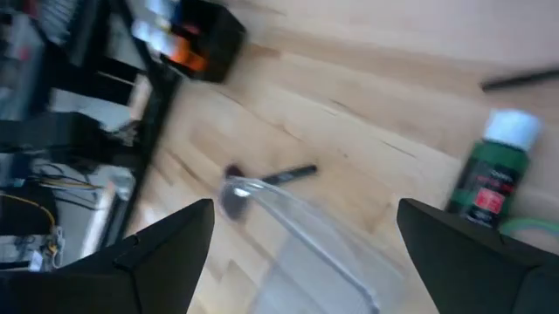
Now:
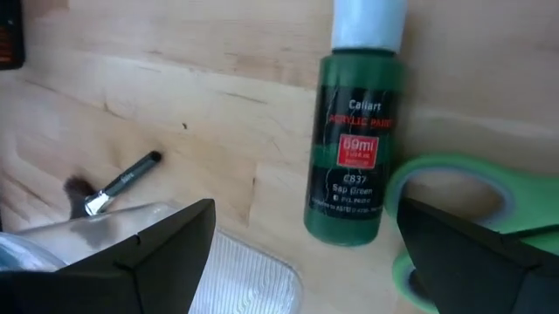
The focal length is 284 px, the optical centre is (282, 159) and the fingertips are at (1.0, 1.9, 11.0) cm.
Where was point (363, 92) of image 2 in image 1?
[501, 167]
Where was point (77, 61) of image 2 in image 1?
[269, 91]
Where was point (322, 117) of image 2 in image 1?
[466, 174]
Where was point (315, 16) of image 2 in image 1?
[470, 114]
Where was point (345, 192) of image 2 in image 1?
[474, 222]
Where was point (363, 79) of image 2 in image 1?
[503, 161]
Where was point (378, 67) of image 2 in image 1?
[514, 156]
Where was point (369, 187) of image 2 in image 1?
[491, 223]
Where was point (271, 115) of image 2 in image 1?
[416, 165]
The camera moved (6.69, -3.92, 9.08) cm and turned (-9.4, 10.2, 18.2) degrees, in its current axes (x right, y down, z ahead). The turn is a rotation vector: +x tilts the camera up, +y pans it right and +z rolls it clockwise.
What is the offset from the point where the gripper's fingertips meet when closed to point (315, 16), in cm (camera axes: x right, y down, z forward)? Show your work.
In image 1: (470, 114)
Lens distortion: small
Corrected for the turn = (470, 114) rotated by (9.4, -10.2, -18.2) degrees = (384, 24)
Parallax in x = 384 - 315 = 69 px
Pixels from centre = 384 - 282 = 102 px
Depth = (focal length × move right - pixels from centre × move ahead) / parallax = (284 × 6.69 - 102 × 9.08) / 69 = (1899.96 - 926.16) / 69 = 973.8 / 69 = 14.1 cm
Right of the camera = (x - centre x) × depth / focal length = (315 - 282) × 14.1 / 284 = 1.6 cm
Down from the camera = (y - centre y) × depth / focal length = (16 - 159) × 14.1 / 284 = -7.1 cm
From the fingertips = (right, down, depth) - fingertips = (1.6, -7.1, 14.1) - (1.0, 1.9, 11.0) = (0.6, -9.0, 3.1) cm
Would the fingertips close on that exact spot? no
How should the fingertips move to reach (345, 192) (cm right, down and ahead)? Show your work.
In image 1: (474, 222)
Lens distortion: small
Corrected for the turn = (474, 222) rotated by (9.4, -10.2, -18.2) degrees = (409, 123)
Parallax in y = 123 - 192 = -69 px
Pixels from centre = 123 - 159 = -36 px
Depth = (focal length × move down - pixels from centre × move ahead) / parallax = (284 × (-3.92) - (-36) × 9.08) / (-69) = (-1113.28 - (-326.88)) / (-69) = -786.4 / (-69) = 11.4 cm
Right of the camera = (x - centre x) × depth / focal length = (345 - 282) × 11.4 / 284 = 2.5 cm
Down from the camera = (y - centre y) × depth / focal length = (192 - 159) × 11.4 / 284 = 1.3 cm
From the fingertips = (right, down, depth) - fingertips = (2.5, 1.3, 11.4) - (1.0, 1.9, 11.0) = (1.5, -0.6, 0.4) cm
Would the fingertips close on that exact spot? maybe
